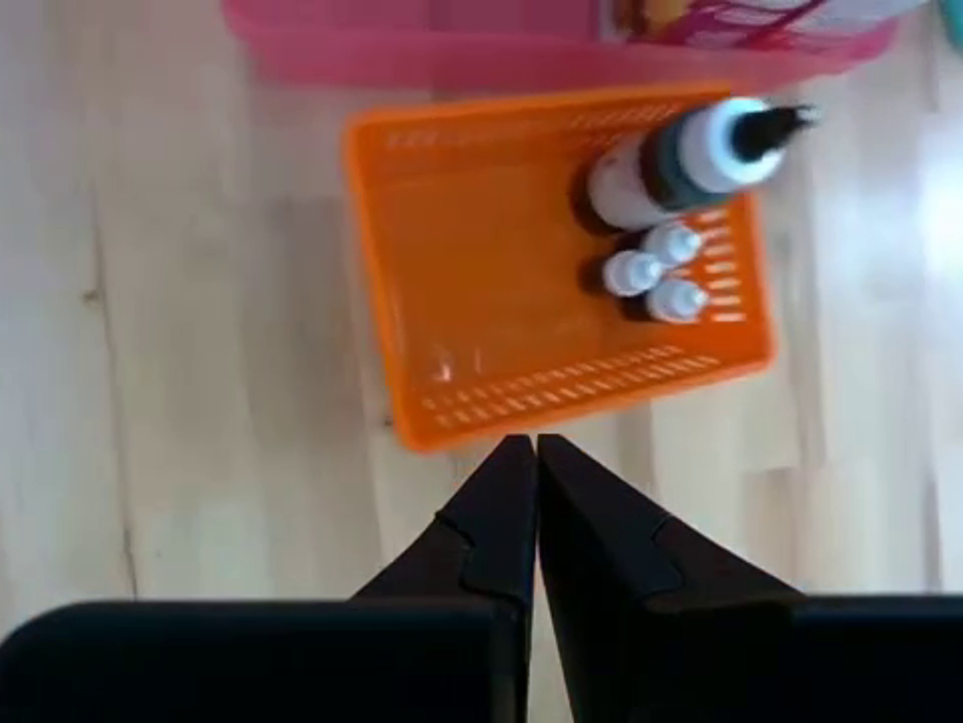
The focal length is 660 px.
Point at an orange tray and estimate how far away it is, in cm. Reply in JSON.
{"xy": [518, 352], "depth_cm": 28.5}
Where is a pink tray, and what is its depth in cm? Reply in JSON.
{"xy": [402, 43], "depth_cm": 20.3}
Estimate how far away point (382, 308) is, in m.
0.212
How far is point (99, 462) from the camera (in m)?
0.242
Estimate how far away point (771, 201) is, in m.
0.322
